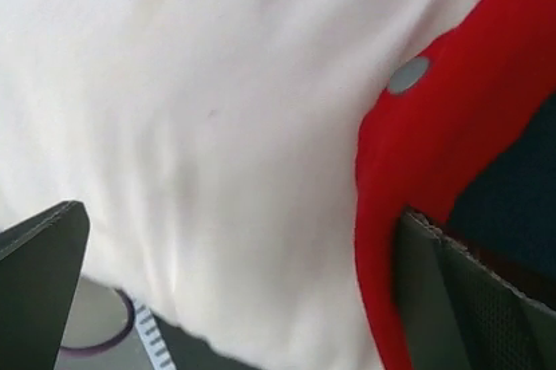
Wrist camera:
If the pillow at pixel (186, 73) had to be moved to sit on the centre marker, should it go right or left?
right
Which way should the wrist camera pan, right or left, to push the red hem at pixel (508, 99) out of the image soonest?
left
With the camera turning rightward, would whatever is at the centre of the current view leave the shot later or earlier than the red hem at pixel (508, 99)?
earlier
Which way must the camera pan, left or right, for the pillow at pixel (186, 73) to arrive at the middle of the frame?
left
